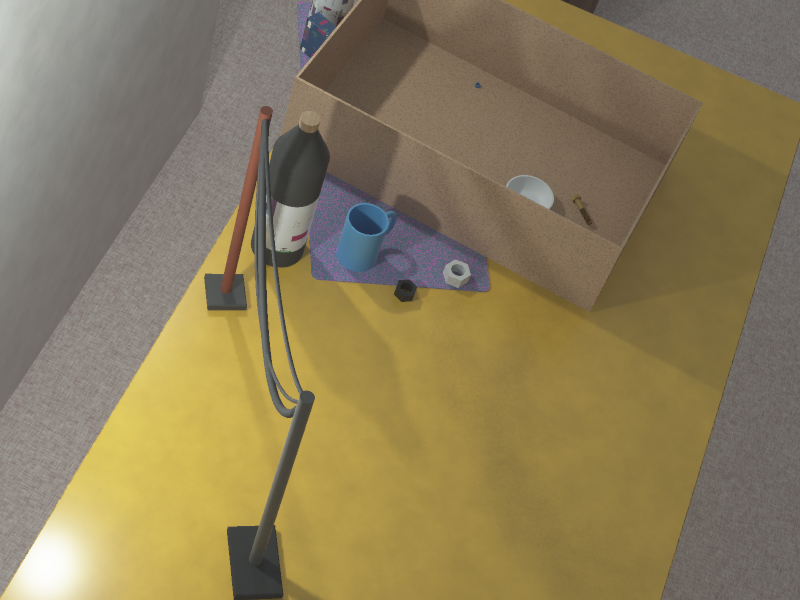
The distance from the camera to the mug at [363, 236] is 2.6 m.
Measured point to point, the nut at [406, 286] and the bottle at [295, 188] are 0.3 m apart.
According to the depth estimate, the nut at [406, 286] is 2.7 m from the camera.
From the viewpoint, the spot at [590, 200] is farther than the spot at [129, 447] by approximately 0.5 m.
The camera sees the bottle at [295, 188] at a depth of 2.5 m.
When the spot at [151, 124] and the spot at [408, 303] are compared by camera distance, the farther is the spot at [151, 124].
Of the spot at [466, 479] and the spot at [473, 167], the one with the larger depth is the spot at [473, 167].
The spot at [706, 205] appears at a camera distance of 3.0 m.
